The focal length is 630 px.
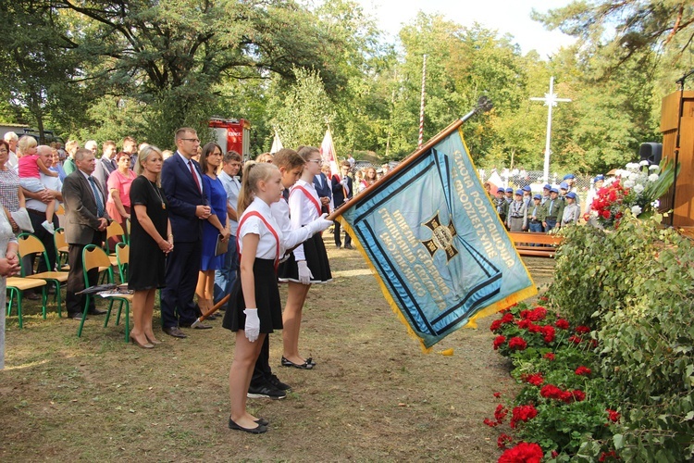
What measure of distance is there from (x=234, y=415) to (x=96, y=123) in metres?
29.5

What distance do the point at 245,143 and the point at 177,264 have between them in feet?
72.9

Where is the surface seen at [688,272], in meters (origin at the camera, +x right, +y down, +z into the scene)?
(1.97, 0.24, 3.62)

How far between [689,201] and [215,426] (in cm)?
808

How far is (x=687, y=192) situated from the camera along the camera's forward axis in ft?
31.2

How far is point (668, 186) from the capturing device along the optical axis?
8.99 metres

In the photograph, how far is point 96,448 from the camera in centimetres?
416

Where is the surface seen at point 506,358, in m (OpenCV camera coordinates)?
(1.70, 1.36, 6.69)

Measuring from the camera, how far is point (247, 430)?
451 centimetres

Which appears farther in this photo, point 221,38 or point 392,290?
point 221,38

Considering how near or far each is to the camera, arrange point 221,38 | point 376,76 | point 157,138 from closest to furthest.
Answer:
point 157,138
point 221,38
point 376,76

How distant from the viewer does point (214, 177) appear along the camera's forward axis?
750 cm

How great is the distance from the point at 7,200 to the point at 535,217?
12199 mm

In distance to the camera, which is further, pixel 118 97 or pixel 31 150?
pixel 118 97

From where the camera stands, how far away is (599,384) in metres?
4.70

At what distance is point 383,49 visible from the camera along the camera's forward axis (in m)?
52.9

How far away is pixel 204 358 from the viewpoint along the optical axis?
617cm

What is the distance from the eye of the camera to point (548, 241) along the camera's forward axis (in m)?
12.7

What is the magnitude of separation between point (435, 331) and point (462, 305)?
30cm

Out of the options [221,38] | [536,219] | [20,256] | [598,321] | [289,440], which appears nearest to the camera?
[289,440]

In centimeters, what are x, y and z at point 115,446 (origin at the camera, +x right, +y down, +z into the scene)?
(-156, 145, 421)

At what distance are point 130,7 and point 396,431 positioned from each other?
1014 inches

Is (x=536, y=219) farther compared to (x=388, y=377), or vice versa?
(x=536, y=219)
